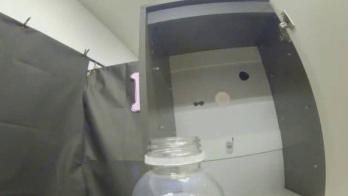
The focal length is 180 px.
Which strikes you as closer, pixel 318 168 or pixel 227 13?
pixel 318 168

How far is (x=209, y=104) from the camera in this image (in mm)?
653

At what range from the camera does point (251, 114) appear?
2.017 feet

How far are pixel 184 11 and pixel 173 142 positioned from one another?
463 millimetres

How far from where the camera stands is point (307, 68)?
1.150ft

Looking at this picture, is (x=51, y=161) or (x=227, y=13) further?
(x=51, y=161)

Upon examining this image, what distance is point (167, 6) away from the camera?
1.533 feet

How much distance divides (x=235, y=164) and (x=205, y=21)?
1.740 ft

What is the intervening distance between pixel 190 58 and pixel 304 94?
46.7 centimetres

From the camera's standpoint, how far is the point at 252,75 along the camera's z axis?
0.665 m

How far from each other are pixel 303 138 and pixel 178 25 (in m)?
0.506

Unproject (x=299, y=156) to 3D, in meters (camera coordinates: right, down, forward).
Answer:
(0.371, 0.189, 0.416)

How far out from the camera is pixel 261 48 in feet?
2.155

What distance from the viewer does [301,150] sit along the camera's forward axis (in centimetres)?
40.6

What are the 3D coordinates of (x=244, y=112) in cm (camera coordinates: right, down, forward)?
(25.7, 5.8, 62.3)

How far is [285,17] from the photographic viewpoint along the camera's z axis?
381 millimetres

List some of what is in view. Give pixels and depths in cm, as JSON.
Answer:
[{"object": "open cabinet", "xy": [229, 120], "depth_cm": 62.3}]

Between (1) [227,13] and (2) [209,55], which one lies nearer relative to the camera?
(1) [227,13]
